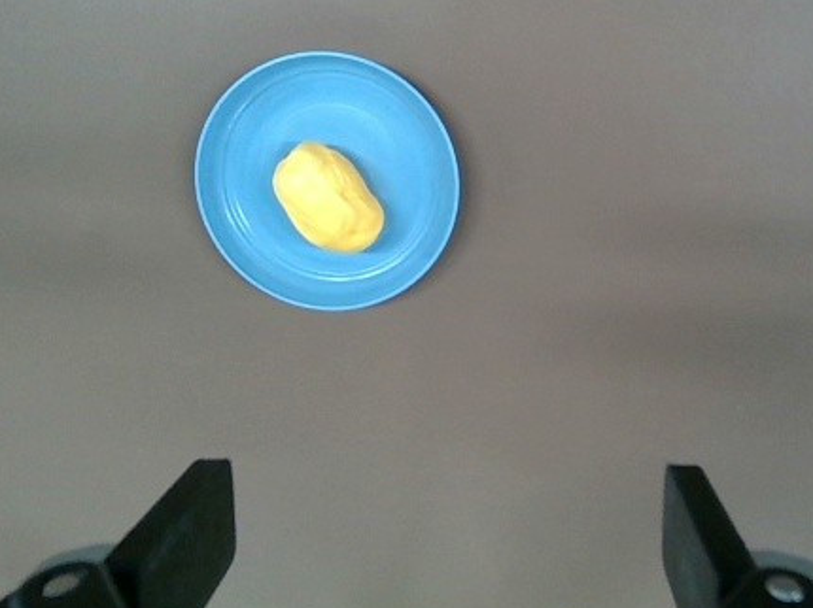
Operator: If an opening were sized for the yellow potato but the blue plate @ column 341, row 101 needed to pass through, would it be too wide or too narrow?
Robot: too narrow
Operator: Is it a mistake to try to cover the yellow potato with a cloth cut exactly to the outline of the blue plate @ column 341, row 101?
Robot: no
